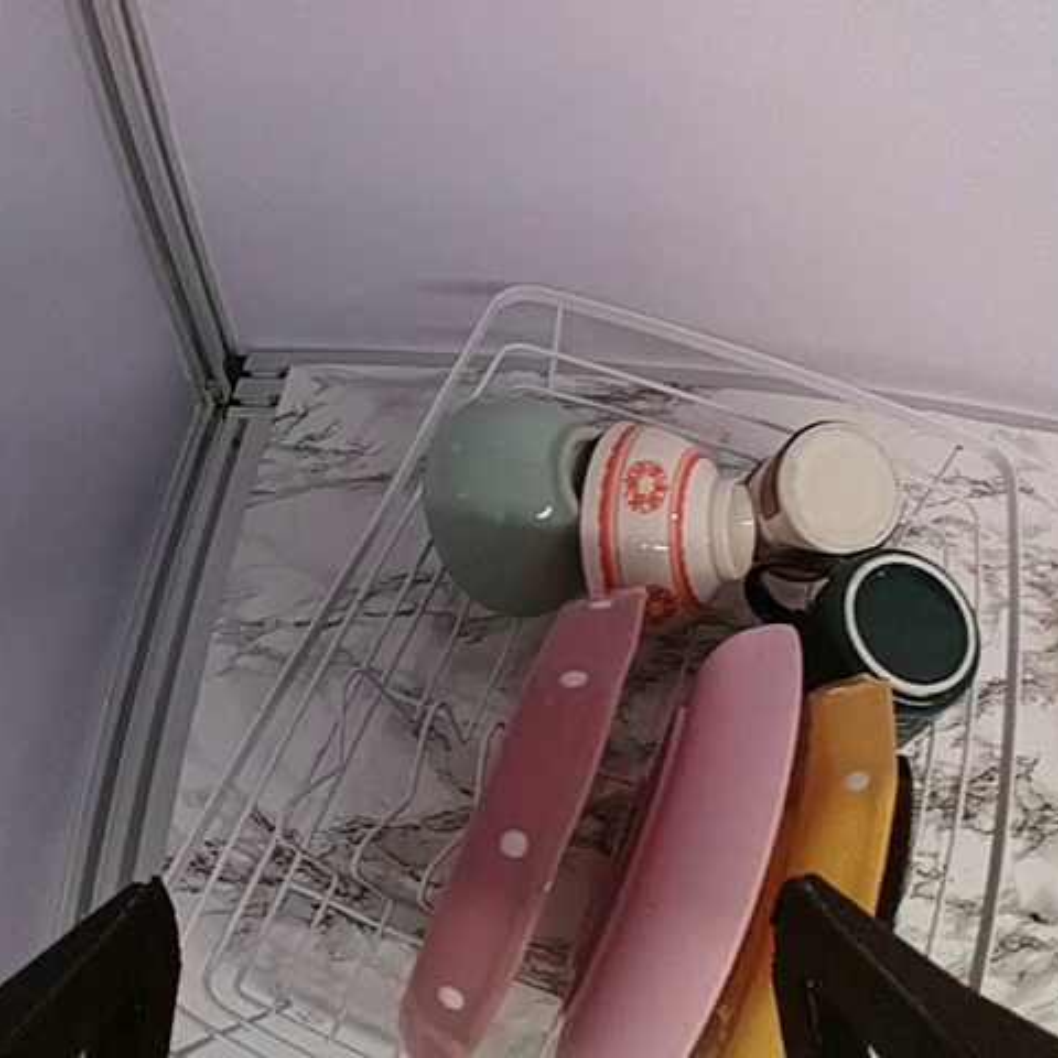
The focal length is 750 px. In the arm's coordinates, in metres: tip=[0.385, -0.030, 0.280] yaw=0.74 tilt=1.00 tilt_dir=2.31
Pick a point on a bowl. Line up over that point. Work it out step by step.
Bowl: pixel (508, 497)
Going straight down, the gripper lands at: (474, 952)
Error right in the image ≈ 0.018 m
Error up in the image ≈ 0.202 m
Image right, in the arm's axes = (cos(yaw), sin(yaw)) = (cos(0.74), sin(0.74)) = (0.738, 0.674)
Image up, in the arm's axes = (-sin(yaw), cos(yaw)) = (-0.674, 0.738)
Move = error right × image right + error up × image up = 0.018 × (0.738, 0.674) + 0.202 × (-0.674, 0.738) = (-0.123, 0.161) m
Goal = tip + move = (0.385, -0.030) + (-0.123, 0.161) = (0.262, 0.131) m
Length of the move = √((-0.123)² + 0.161²) = 0.203 m
Lined up already (within 0.02 m)? 0.203 ≥ 0.02, so no
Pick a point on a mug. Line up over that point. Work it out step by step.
Mug: pixel (904, 624)
Going straight down, the gripper lands at: (474, 952)
Error right in the image ≈ 0.191 m
Error up in the image ≈ 0.120 m
Image right, in the arm's axes = (cos(yaw), sin(yaw)) = (cos(0.74), sin(0.74)) = (0.738, 0.674)
Image up, in the arm's axes = (-sin(yaw), cos(yaw)) = (-0.674, 0.738)
Move = error right × image right + error up × image up = 0.191 × (0.738, 0.674) + 0.120 × (-0.674, 0.738) = (0.060, 0.217) m
Goal = tip + move = (0.385, -0.030) + (0.060, 0.217) = (0.445, 0.187) m
Length of the move = √(0.060² + 0.217²) = 0.225 m
Lined up already (within 0.02 m)? 0.225 ≥ 0.02, so no
